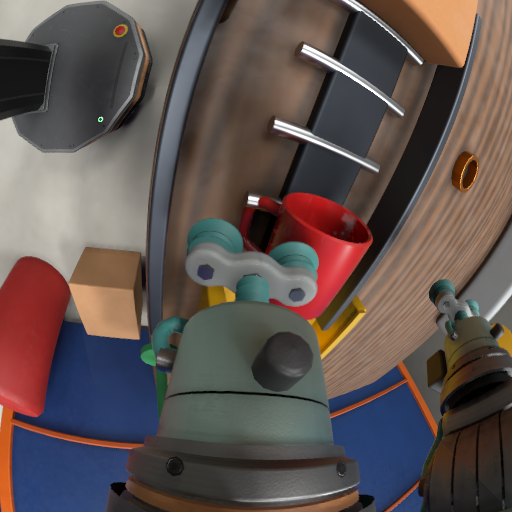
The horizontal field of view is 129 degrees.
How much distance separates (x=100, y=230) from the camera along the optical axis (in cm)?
101.3

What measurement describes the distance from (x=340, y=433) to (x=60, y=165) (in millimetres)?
2390

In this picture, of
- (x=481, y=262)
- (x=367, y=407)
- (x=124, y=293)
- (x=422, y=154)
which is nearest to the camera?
(x=422, y=154)

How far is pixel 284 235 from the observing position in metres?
0.165

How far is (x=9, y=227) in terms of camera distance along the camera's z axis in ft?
2.532

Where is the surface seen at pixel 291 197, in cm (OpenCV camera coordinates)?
(3.0, -4.9, 18.6)

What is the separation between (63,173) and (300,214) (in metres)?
1.166

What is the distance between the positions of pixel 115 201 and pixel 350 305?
1101 mm

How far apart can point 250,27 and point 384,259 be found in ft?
1.162

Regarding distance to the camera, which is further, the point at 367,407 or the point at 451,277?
the point at 367,407

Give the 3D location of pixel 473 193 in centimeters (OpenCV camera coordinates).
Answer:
(43.6, -12.5, 29.5)

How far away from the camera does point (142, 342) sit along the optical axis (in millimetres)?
1427

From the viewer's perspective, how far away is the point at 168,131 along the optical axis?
0.107 meters

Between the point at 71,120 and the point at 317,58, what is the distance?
0.803 m

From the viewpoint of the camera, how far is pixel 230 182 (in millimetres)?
194

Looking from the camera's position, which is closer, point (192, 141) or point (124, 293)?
point (192, 141)

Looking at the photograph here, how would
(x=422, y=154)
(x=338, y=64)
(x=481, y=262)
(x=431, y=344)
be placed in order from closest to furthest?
(x=338, y=64) < (x=422, y=154) < (x=481, y=262) < (x=431, y=344)

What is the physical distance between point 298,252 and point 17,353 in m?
1.312

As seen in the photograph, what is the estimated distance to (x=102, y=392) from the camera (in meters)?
1.022

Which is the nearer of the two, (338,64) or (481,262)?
(338,64)

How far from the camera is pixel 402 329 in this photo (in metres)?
0.624

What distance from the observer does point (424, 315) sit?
0.627 meters

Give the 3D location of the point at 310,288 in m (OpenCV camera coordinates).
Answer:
(0.028, 0.017, 0.115)
